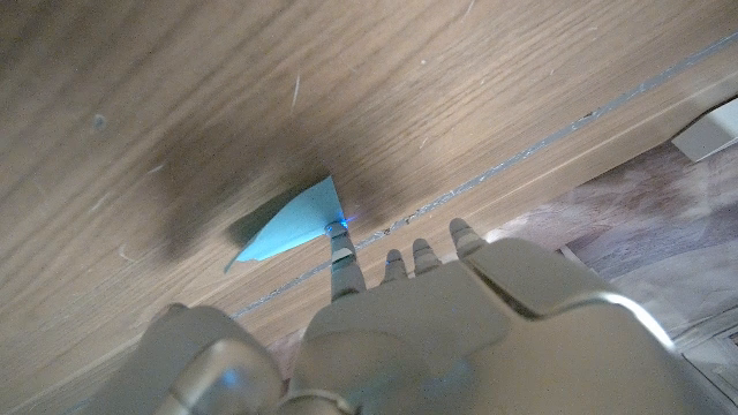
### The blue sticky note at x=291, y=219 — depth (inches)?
6.4 inches

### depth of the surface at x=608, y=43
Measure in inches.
6.2 inches

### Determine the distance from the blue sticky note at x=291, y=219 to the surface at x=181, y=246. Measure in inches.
2.5 inches

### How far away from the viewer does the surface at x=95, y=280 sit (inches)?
5.7 inches

